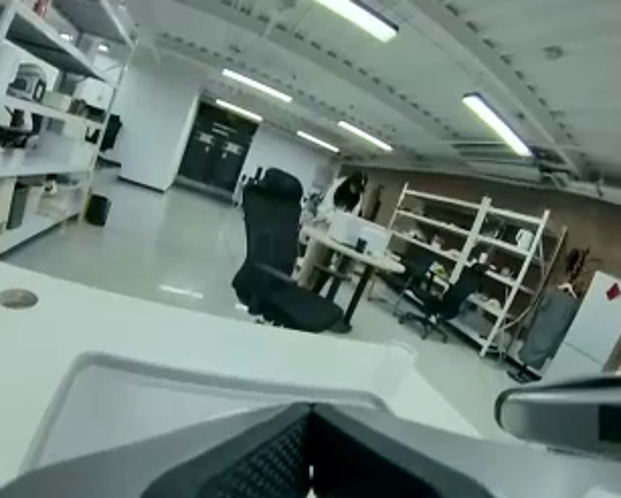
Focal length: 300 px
What is the distance between the camera and point (45,209)?
1.82 m
please estimate depth for point (419,90)
3.38 m
Compute the norm of the vector from point (510,136) to point (446,35).
1.35 m
Please tell me the depth of point (549,183) as seen from the camera.
3.33 m
